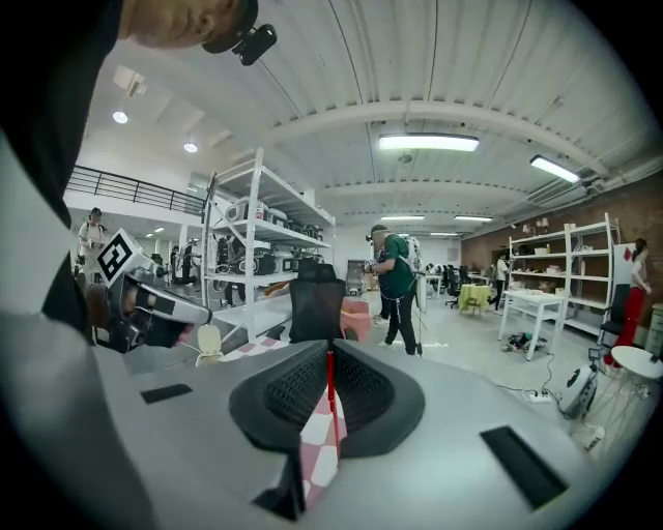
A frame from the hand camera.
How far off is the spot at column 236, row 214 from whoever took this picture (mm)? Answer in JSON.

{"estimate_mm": 1131}

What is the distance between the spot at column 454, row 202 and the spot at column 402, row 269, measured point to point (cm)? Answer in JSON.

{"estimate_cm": 372.0}

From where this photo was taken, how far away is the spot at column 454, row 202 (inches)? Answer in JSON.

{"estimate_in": 137.1}

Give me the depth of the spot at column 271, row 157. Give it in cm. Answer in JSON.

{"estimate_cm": 218.2}

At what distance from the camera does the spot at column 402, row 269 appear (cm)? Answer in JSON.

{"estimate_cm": 155.9}

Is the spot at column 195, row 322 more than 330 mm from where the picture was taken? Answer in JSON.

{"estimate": false}

